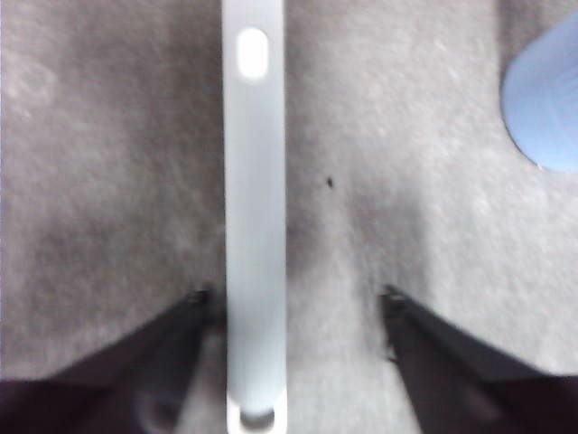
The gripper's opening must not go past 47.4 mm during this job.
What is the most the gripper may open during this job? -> The gripper may open to 47.4 mm at most.
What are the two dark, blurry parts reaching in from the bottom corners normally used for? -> They are normally used for gripping and picking things up.
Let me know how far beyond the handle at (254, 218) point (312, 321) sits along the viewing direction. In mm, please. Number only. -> 22
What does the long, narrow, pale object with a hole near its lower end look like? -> It looks like the long handle of some tool or utensil.
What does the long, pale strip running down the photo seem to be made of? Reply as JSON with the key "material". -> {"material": "plastic"}
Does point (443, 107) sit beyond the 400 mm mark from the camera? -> no
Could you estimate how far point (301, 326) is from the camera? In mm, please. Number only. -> 144
